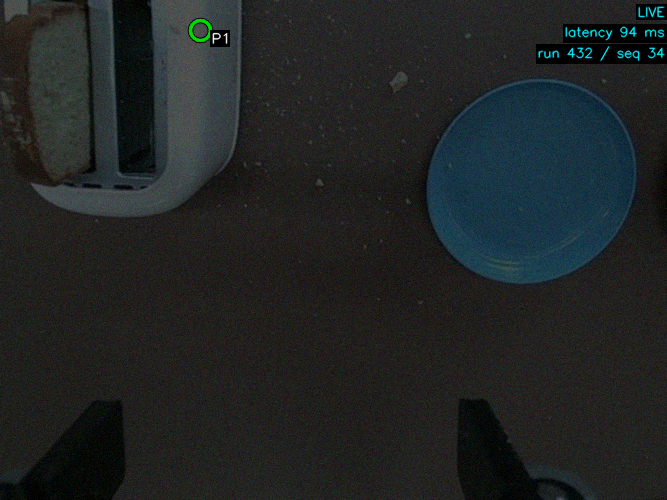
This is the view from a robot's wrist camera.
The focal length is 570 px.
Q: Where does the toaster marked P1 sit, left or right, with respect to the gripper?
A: Left.
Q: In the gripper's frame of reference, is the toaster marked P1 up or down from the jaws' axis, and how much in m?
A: 0.153m up.
